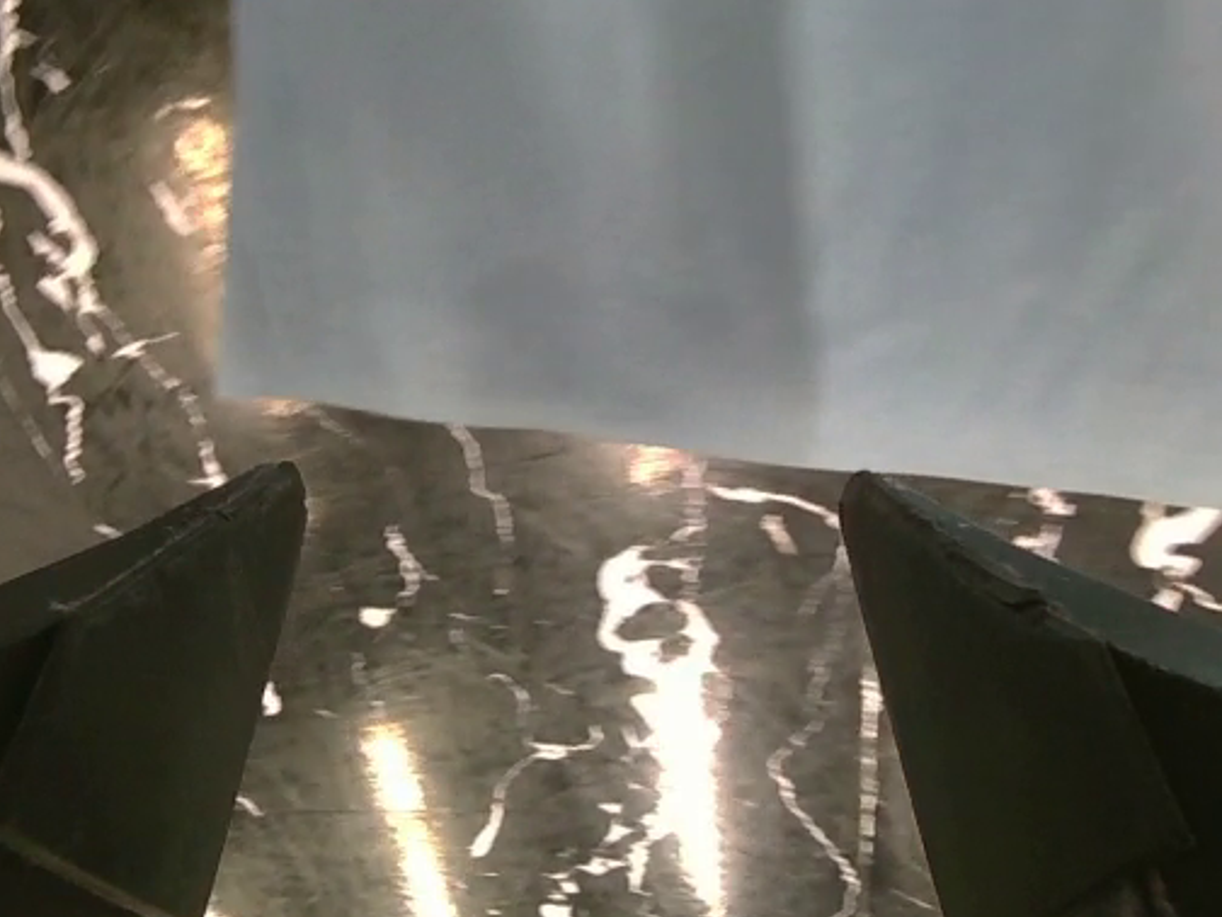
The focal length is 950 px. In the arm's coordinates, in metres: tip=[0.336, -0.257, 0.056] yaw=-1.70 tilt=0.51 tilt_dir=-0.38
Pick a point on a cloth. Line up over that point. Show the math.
Cloth: pixel (891, 129)
Spot straight below the gripper: (548, 404)
Error right in the image ≈ 0.060 m
Error up in the image ≈ 0.054 m
Image right, in the arm's axes = (cos(yaw), sin(yaw)) = (cos(-1.70), sin(-1.70)) = (-0.129, -0.992)
Image up, in the arm's axes = (-sin(yaw), cos(yaw)) = (0.992, -0.129)
Move = error right * image right + error up * image up = 0.060 * (-0.129, -0.992) + 0.054 * (0.992, -0.129) = (0.046, -0.066) m
Target = tip + move = (0.336, -0.257) + (0.046, -0.066) = (0.382, -0.323) m
Length of the move = sqrt(0.046^2 + (-0.066)^2) = 0.080 m
Lined up already (within 0.02 m)? 0.080 >= 0.02, so no
